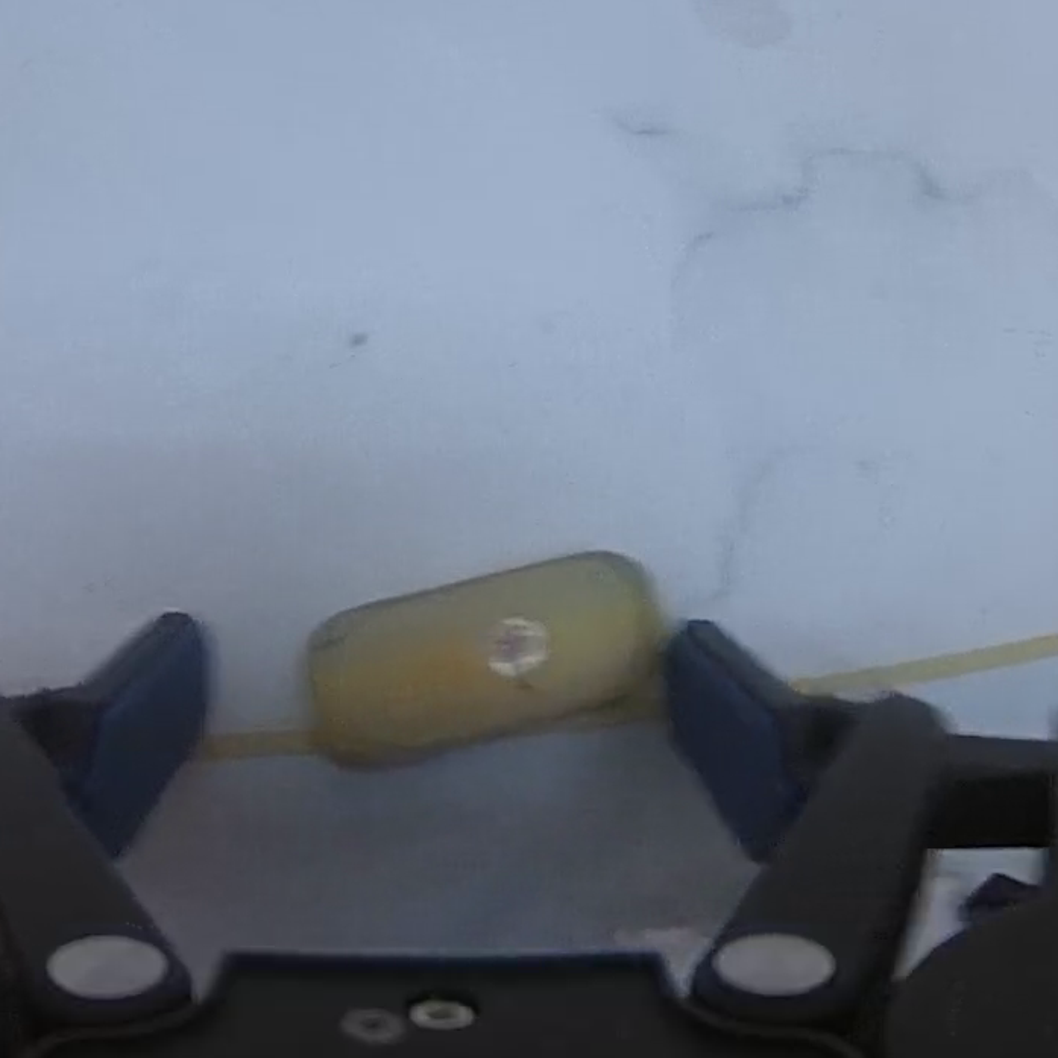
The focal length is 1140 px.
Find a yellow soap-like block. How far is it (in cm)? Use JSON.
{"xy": [480, 659], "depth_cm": 15.3}
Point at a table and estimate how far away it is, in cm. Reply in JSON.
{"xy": [314, 26], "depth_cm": 21.1}
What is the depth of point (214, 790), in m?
0.161
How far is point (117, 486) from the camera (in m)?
0.176
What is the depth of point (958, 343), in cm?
19.9
